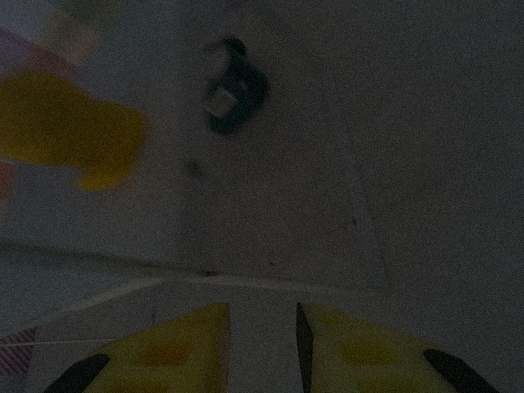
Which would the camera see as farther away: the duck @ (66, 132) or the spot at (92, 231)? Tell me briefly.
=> The spot at (92, 231), by depth.
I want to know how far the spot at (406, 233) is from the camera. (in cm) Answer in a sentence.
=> The depth is 21.3 cm.
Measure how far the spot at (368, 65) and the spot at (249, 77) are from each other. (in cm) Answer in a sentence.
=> They're about 11.5 cm apart.
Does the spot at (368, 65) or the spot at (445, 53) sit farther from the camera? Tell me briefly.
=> The spot at (368, 65).
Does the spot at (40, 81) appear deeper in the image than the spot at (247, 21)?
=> nope
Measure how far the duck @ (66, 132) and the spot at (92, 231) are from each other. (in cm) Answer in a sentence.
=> It comes to 5.1 cm.
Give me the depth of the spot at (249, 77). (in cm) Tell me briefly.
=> Around 32.0 cm.
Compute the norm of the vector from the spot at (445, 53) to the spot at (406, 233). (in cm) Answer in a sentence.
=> It comes to 13.1 cm.
